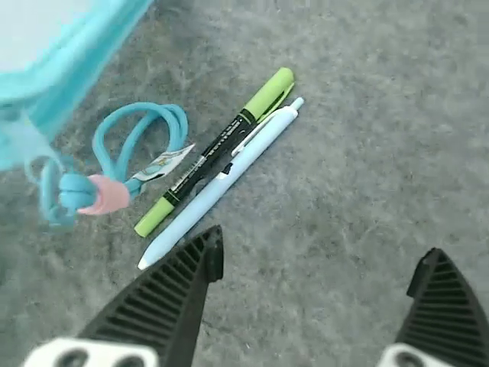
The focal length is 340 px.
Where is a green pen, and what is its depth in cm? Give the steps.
Location: (277, 88)
Edge pixels: (138, 233), (293, 73)
Apparent span = √((293 − 138)² + (233 − 73)²) = 223 px
True span ≈ 14.4 cm
Distance = focal length × true span / apparent span = 340 × 14.4 / 223 = 22.0 cm
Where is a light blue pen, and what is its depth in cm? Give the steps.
Location: (260, 139)
Edge pixels: (138, 268), (299, 98)
Apparent span = √((299 − 138)² + (268 − 98)²) = 234 px
True span ≈ 14.8 cm
Distance = focal length × true span / apparent span = 340 × 14.8 / 234 = 21.5 cm
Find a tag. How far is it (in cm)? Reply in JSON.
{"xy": [166, 162], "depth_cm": 19.5}
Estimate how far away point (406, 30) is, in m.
0.249
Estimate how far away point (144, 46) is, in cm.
23.9
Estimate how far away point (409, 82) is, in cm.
24.0
